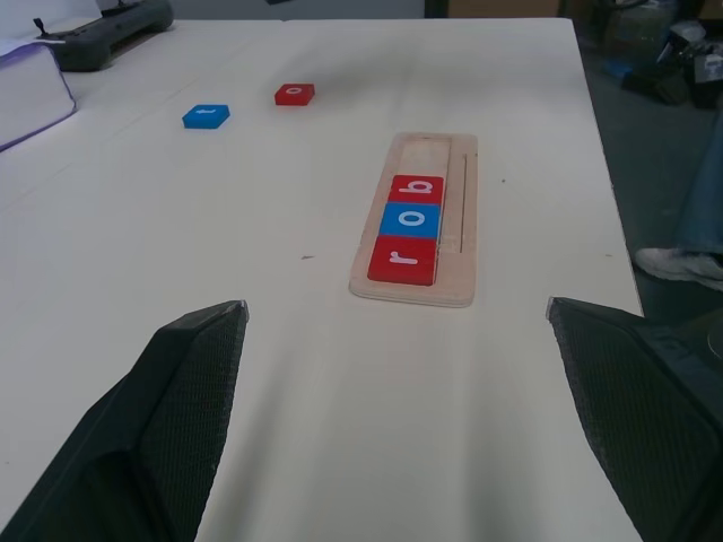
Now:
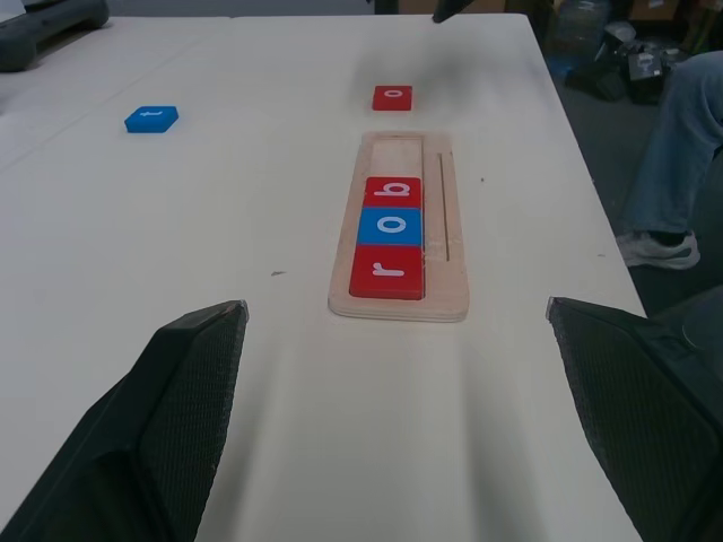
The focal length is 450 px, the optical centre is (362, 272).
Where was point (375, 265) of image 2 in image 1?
[392, 254]
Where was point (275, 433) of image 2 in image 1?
[292, 390]
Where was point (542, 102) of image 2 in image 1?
[574, 107]
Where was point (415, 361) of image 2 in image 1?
[420, 340]
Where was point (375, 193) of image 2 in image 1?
[400, 190]
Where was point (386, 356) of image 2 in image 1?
[395, 333]
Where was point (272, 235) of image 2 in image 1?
[305, 224]
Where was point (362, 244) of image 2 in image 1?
[383, 234]
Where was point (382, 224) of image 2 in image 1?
[403, 217]
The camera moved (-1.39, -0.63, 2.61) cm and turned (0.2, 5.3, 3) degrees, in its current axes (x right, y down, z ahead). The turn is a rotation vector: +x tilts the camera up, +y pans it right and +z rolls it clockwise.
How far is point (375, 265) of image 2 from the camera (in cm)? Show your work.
Same point in image 1: (392, 254)
Lens distortion: small
With the camera's turn undone = (392, 254) rotated by (-0.2, -5.3, -3) degrees = (349, 255)
Shift in x = 349 - 375 = -26 px
Pixels from centre = 349 - 362 = -13 px
Depth = (focal length * move right - pixels from centre * move ahead) / shift = (450 * (-1.39) - (-13) * 2.61) / (-26) = (-625.5 - (-33.93)) / (-26) = -591.57 / (-26) = 22.8 cm
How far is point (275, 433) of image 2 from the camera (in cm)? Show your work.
Same point in image 1: (292, 390)
Lens distortion: small
With the camera's turn undone = (292, 390) rotated by (-0.2, -5.3, -3) degrees = (255, 399)
Shift in y = 399 - 433 = -34 px
Pixels from centre = 399 - 272 = 127 px
Depth = (focal length * move down - pixels from centre * move ahead) / shift = (450 * (-0.63) - 127 * 2.61) / (-34) = (-283.5 - 331.47) / (-34) = -614.97 / (-34) = 18.1 cm
